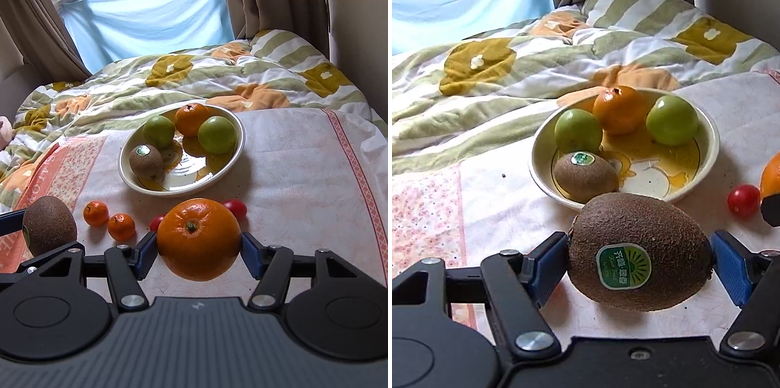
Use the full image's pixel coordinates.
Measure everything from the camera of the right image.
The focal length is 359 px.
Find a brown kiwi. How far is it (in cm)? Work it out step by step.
Pixel: (639, 251)
Endpoints: (570, 244), (712, 261)
Size in pixels = sqrt((712 - 570)^2 + (261 - 244)^2) = 143 px
Actual size: about 5.4 cm
Distance from the camera = focal length * actual size / size in pixels = 359 * 5.4 / 143 = 13.6 cm
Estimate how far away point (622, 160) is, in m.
0.389
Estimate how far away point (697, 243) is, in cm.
13.1
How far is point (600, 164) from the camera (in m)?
0.335
